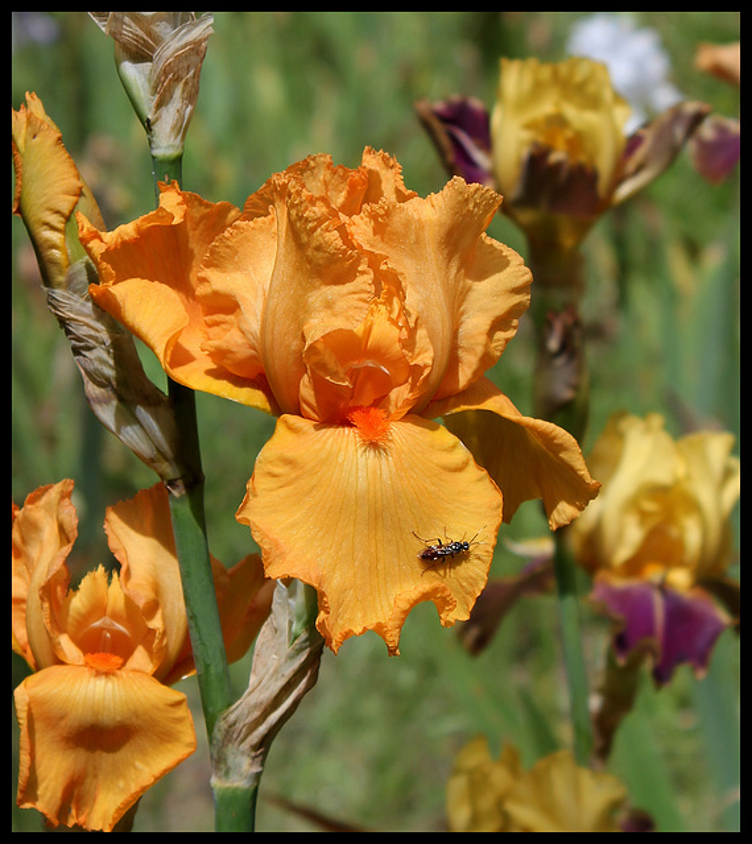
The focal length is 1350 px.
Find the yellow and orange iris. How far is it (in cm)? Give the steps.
Position in the image: (352, 375)
Endpoints: (174, 185), (487, 572)
Apparent size = √((487 − 174)² + (572 − 185)²) = 498 px
Actual size ≈ 12.5 cm
Distance from the camera = focal length × actual size / apparent size = 1350 × 12.5 / 498 = 33.9 cm
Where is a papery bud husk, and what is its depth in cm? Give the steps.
Position in the image: (115, 375)
Endpoints: (67, 272), (173, 478)
Apparent size = √((173 − 67)² + (478 − 272)²) = 232 px
Actual size ≈ 5.8 cm
Distance from the camera = focal length × actual size / apparent size = 1350 × 5.8 / 232 = 33.8 cm
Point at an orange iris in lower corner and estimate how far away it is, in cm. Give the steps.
Position in the image: (110, 657)
Endpoints: (86, 828), (141, 491)
Apparent size = √((141 − 86)² + (828 − 491)²) = 341 px
Actual size ≈ 8.9 cm
Distance from the camera = focal length × actual size / apparent size = 1350 × 8.9 / 341 = 35.2 cm
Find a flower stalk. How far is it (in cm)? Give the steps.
Position in the image: (195, 532)
Endpoints: (160, 156), (211, 733)
Apparent size = √((211 − 160)² + (733 − 156)²) = 579 px
Actual size ≈ 14.6 cm
Distance from the camera = focal length × actual size / apparent size = 1350 × 14.6 / 579 = 34.0 cm
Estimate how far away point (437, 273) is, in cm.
34.3
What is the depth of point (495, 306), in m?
0.35
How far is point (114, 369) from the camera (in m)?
0.34
